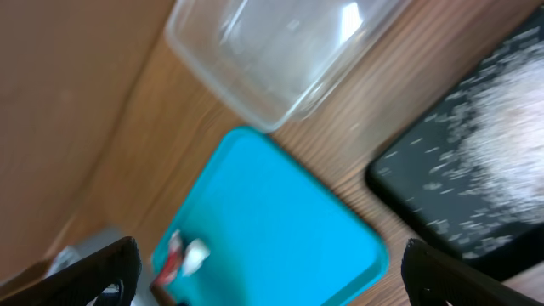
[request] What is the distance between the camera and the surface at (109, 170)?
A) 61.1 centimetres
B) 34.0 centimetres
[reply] A) 61.1 centimetres
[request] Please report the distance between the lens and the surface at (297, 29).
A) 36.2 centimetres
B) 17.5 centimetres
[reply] A) 36.2 centimetres
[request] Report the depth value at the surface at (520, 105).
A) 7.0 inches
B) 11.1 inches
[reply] B) 11.1 inches
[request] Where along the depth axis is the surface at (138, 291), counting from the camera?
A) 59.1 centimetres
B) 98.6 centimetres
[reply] A) 59.1 centimetres
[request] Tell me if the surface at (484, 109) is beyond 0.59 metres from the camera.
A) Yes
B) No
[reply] B) No
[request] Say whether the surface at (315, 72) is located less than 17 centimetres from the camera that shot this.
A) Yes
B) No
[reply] B) No
